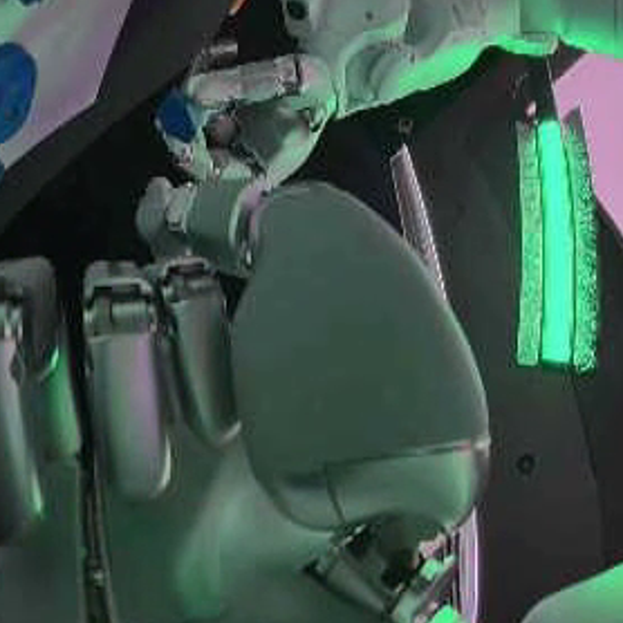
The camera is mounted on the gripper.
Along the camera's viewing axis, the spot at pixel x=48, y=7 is 9.0 centimeters out.
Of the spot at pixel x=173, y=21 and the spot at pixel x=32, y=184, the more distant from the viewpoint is the spot at pixel x=173, y=21.
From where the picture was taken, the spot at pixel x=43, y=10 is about 8.7 centimeters away.
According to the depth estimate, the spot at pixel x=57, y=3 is 9.4 centimeters from the camera.
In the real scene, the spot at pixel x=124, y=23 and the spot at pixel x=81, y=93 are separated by 7.1 centimeters, point to point.
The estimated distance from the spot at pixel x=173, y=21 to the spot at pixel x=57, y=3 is 25.8 centimeters.
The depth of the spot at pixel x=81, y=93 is 19.8 centimeters.
